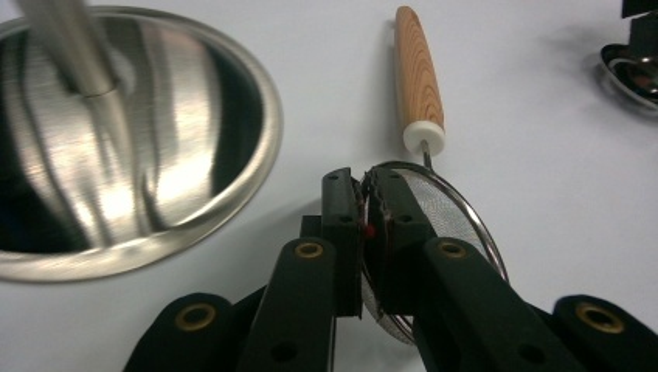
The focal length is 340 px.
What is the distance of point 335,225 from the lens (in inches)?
3.09

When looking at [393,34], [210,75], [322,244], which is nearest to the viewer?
[322,244]

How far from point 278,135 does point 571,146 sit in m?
0.170

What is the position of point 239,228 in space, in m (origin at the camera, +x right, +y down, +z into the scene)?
(-0.035, 0.017, 0.132)

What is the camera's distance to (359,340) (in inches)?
4.68

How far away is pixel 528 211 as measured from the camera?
16.4 centimetres

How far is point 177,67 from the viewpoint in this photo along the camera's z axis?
0.531ft

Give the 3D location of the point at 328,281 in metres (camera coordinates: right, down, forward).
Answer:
(0.000, 0.018, 0.063)

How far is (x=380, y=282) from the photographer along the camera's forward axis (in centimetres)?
7.9

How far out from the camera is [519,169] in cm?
17.7

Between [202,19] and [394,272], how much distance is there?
185 mm

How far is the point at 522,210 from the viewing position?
16.3cm

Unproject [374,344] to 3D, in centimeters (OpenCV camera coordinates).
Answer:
(1.6, 5.6, 11.9)

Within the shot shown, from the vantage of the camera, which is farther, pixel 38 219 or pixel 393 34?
pixel 393 34

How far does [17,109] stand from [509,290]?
17.9 cm

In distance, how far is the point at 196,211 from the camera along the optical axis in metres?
0.129

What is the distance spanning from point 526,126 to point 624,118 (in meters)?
0.082

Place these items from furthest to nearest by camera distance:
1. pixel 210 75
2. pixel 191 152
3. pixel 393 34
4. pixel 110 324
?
pixel 393 34 > pixel 210 75 > pixel 191 152 > pixel 110 324

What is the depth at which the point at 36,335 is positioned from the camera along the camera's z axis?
0.336 ft

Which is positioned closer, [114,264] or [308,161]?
[114,264]

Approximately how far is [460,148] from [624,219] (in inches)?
3.62

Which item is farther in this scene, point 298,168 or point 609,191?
point 609,191

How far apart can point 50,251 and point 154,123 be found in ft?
0.198
